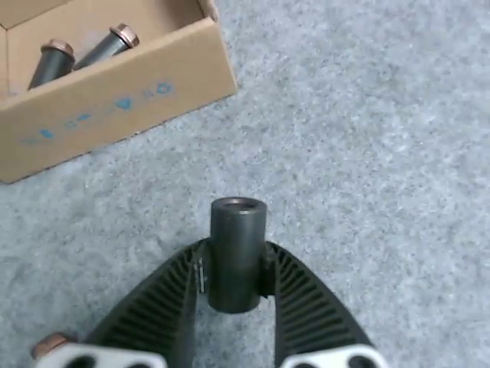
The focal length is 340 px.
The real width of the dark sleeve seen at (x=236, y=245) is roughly two centimetres.
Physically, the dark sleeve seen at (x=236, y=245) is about four centimetres in length.
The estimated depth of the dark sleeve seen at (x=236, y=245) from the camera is eleven centimetres.
